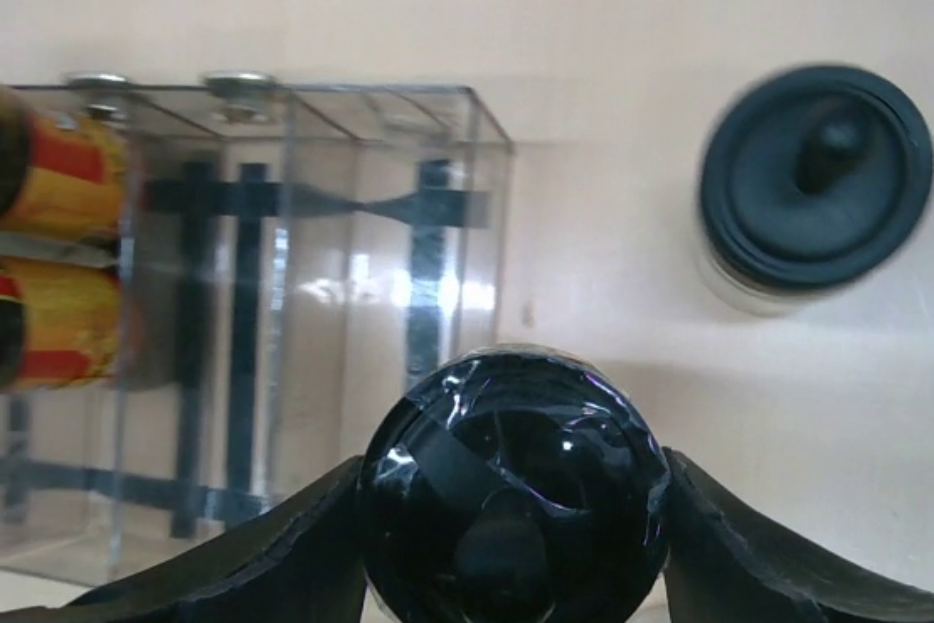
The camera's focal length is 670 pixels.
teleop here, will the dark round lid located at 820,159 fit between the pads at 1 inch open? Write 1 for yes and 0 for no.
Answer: 0
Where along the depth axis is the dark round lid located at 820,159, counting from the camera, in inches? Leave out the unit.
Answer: 5.8
